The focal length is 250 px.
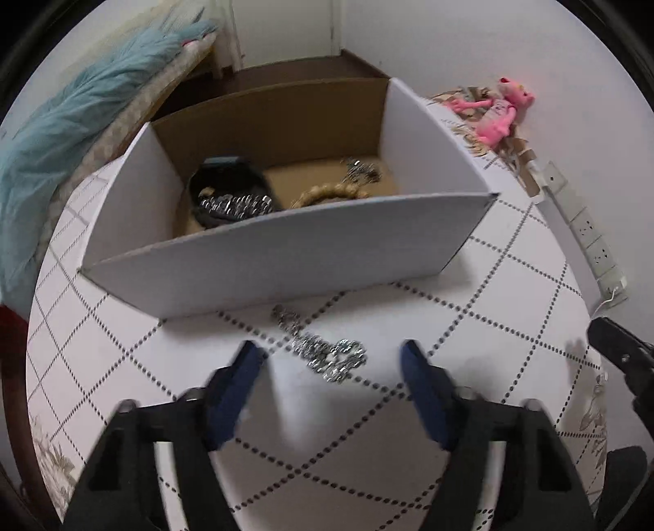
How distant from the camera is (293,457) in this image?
0.324 feet

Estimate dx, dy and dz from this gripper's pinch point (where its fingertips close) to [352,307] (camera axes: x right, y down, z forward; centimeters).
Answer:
(1.3, -1.9, 0.3)

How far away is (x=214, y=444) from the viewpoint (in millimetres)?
60

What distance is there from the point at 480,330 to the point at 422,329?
3.9 centimetres

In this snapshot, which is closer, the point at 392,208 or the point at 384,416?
the point at 392,208

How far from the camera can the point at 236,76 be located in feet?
4.605

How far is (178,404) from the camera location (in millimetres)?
65

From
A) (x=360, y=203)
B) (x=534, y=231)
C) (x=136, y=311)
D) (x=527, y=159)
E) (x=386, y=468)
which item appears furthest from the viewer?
(x=527, y=159)

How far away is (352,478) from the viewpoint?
9.3 centimetres

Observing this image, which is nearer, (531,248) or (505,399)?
(505,399)

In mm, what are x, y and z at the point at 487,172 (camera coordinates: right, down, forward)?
(150, -100, 188)

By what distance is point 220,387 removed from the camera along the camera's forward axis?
0.252 ft

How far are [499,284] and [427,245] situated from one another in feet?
0.255

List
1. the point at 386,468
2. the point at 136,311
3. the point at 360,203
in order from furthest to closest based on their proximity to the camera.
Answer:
the point at 136,311
the point at 386,468
the point at 360,203

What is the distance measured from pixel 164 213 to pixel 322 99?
0.134 m

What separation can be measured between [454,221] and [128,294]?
0.151 m

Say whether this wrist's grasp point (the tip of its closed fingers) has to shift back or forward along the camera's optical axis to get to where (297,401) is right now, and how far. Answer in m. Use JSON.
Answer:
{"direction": "back", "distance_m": 0.019}

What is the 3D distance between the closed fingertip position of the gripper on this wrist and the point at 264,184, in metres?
0.103

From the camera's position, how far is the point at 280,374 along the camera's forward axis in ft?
0.387

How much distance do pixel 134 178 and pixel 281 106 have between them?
10.5 centimetres

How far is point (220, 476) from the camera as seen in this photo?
0.091m

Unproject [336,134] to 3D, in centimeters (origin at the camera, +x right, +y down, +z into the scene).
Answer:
(0.5, -10.7, 16.5)

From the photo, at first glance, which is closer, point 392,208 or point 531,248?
point 392,208

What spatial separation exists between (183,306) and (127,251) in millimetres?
45

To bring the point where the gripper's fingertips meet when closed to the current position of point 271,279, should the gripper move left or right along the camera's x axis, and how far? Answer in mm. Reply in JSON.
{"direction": "left", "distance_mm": 25}

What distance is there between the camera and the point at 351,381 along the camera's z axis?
116 millimetres

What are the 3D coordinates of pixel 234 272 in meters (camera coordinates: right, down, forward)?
(-0.038, -0.002, 0.096)
